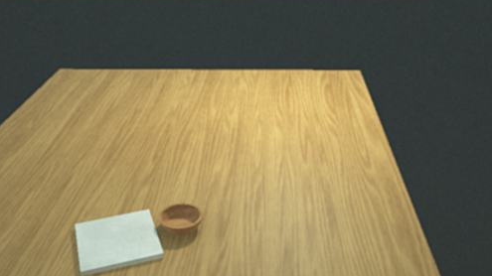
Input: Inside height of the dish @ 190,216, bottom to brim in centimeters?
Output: 1.6 centimeters
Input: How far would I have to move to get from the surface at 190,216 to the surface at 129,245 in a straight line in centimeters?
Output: 10.4 centimeters
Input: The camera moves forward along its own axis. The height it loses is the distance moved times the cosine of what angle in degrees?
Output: 63°
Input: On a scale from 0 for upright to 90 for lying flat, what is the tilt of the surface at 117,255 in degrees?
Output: 90°
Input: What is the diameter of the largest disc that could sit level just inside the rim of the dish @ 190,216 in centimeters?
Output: 5.6 centimeters
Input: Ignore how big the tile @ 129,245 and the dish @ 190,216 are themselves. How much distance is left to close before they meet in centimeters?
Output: 1.0 centimeters
